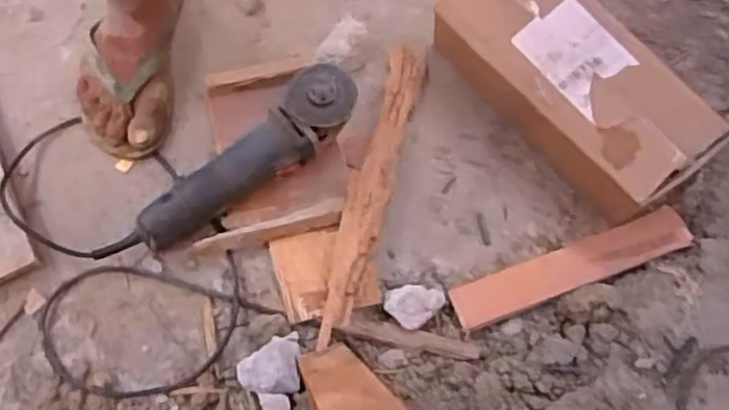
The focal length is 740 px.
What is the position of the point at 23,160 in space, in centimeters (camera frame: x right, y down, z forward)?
(-39.0, -5.1, 83.7)

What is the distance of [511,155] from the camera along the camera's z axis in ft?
2.941

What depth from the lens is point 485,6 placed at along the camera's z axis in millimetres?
822

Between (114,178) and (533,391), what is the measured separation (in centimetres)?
51.4

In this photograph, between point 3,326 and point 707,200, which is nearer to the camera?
point 3,326

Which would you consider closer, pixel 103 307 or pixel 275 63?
pixel 103 307

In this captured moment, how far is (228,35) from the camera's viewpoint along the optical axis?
0.920 metres

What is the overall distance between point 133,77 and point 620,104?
1.790 ft

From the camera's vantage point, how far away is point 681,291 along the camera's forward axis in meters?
0.797

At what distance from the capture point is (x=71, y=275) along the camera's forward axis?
806 millimetres

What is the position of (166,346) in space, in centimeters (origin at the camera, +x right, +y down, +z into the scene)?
(-21.3, 15.1, 79.4)

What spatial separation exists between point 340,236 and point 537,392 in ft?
0.845

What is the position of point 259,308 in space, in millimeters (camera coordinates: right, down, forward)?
(-114, 112, 805)

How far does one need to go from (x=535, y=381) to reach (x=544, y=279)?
0.145m

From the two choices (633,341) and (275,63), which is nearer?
(633,341)

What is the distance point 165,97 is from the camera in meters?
0.861

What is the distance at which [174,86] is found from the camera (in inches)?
34.83

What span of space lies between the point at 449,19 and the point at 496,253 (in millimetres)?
273

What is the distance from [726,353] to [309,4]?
61.3 centimetres

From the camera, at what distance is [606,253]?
2.834ft

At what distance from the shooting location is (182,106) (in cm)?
87.9
